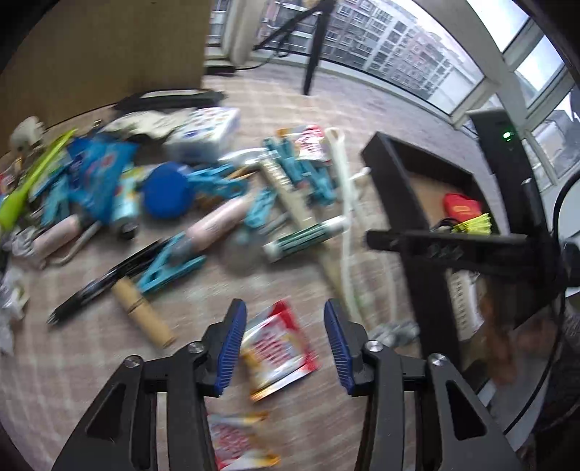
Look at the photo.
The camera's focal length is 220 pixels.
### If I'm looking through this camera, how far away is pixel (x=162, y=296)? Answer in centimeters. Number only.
14.6

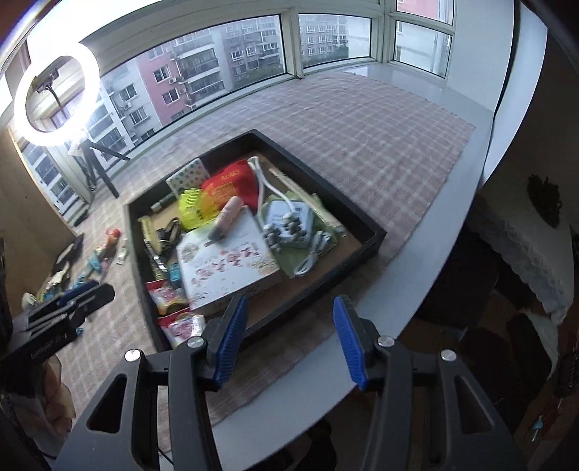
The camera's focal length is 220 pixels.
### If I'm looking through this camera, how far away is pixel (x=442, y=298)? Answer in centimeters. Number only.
51.6

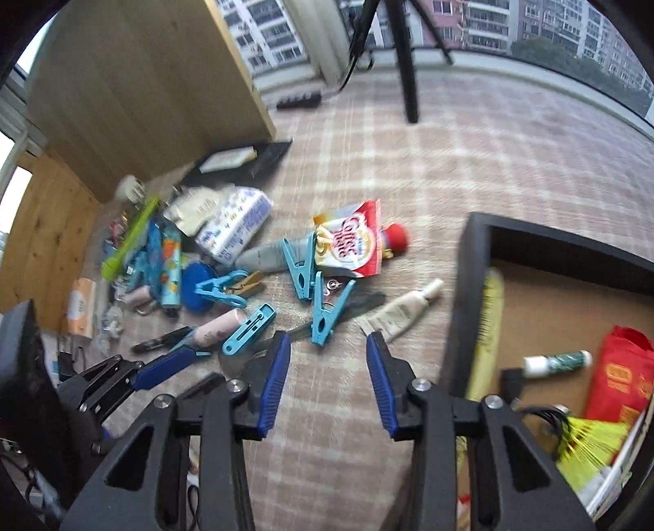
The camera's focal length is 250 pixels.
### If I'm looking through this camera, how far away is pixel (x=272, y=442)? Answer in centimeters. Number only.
17.7

